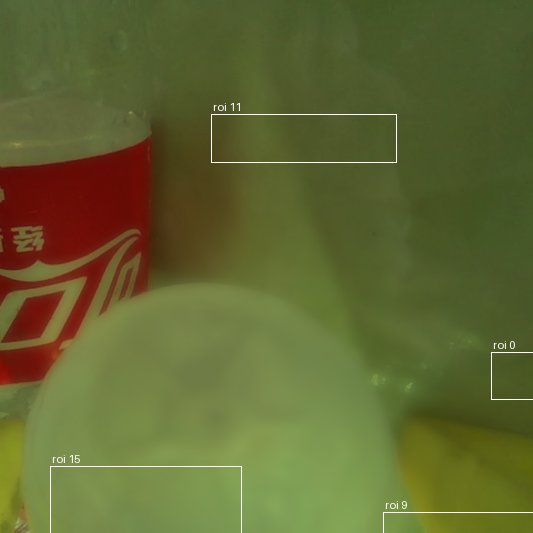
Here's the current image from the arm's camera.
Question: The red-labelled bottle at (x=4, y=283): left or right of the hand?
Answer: Left

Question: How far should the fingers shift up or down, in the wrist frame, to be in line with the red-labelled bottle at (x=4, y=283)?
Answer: Up 3.8 centimeters

